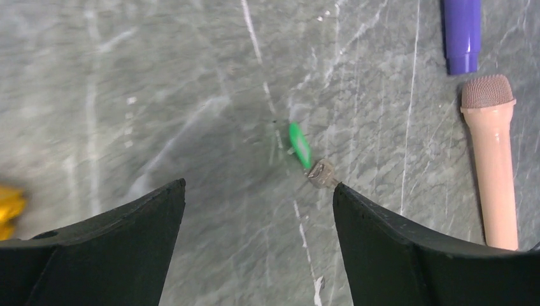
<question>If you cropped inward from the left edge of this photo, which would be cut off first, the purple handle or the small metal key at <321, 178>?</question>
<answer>the small metal key</answer>
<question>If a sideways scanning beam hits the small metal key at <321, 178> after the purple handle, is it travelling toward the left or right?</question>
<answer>left</answer>
